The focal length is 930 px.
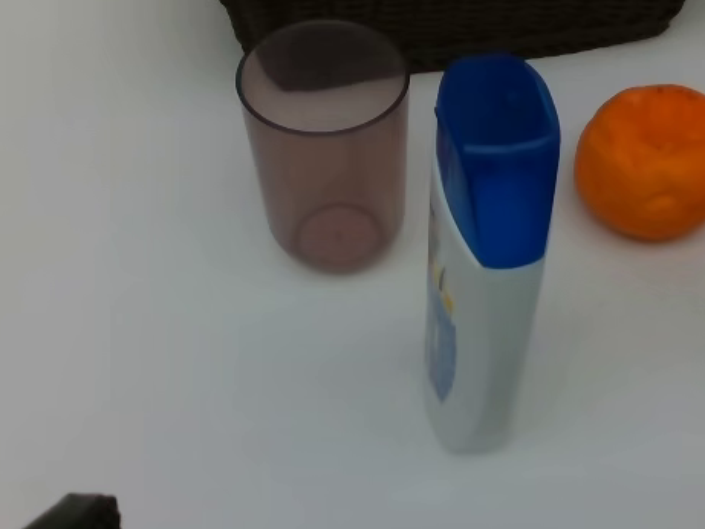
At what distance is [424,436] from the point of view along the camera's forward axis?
387mm

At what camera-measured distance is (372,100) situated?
399 millimetres

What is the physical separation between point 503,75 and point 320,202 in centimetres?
13.7

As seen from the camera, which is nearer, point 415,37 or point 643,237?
point 643,237

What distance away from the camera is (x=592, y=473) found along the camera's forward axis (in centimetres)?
37.4

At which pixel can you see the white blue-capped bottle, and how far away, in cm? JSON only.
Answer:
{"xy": [488, 243], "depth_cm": 26.8}

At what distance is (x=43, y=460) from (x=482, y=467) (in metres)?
0.179

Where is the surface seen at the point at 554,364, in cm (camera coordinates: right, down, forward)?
(8.9, 4.4, 40.5)

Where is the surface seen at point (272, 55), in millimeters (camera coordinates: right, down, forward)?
(-33, -86, 388)

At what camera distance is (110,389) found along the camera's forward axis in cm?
40.6

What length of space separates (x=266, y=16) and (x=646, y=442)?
26.9 cm

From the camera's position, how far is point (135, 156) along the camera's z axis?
1.601 feet

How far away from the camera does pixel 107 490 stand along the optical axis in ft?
1.238

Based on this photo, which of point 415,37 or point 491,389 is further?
point 415,37

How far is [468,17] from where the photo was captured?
49.2 cm

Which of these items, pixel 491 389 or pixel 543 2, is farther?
pixel 543 2

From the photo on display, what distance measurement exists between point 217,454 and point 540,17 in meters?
0.287

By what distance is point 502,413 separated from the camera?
0.351 metres
